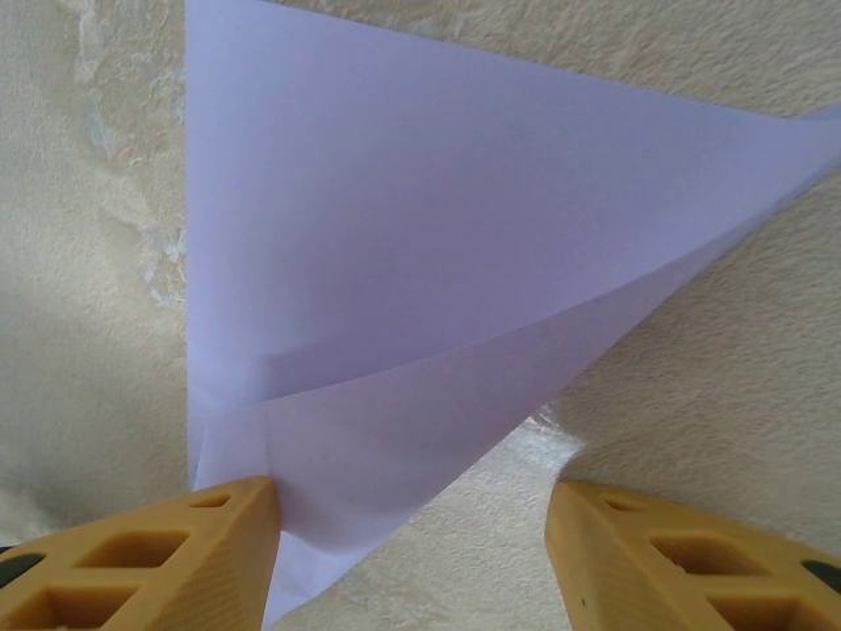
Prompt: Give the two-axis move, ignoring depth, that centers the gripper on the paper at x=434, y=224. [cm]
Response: Right 0.2 centimeters, then up 4.9 centimeters.

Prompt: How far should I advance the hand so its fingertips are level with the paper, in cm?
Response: 0.9 centimeters.

